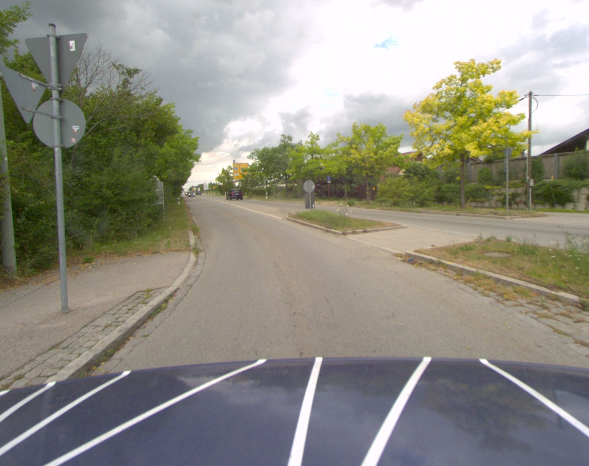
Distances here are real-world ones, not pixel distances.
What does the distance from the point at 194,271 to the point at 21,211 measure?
318cm

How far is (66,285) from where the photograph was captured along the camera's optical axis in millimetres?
6117

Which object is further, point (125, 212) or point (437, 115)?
point (437, 115)

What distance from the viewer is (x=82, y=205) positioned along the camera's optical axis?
8.96 meters

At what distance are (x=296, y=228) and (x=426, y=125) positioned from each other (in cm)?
837

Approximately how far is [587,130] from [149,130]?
37.0 m

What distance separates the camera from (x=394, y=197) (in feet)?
66.3

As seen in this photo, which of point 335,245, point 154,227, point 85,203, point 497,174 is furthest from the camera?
point 497,174

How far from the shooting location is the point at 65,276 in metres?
6.84

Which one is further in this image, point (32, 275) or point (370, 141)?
point (370, 141)

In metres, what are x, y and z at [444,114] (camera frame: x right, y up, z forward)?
(7.56, 5.89, 14.94)

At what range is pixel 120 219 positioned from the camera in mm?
9112

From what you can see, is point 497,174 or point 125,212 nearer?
point 125,212

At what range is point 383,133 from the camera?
22408 millimetres

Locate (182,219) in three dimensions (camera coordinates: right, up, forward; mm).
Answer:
(-6338, 853, 19103)

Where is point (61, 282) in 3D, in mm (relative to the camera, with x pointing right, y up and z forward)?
(-4235, -864, 6414)

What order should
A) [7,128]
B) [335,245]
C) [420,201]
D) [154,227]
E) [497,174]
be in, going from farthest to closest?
[497,174] → [420,201] → [154,227] → [335,245] → [7,128]

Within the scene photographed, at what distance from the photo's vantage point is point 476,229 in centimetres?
997

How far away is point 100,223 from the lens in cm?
897

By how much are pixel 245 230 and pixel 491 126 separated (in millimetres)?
10676

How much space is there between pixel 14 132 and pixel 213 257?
5128mm

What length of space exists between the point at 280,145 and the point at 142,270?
112 feet

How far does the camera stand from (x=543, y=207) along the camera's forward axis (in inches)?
646
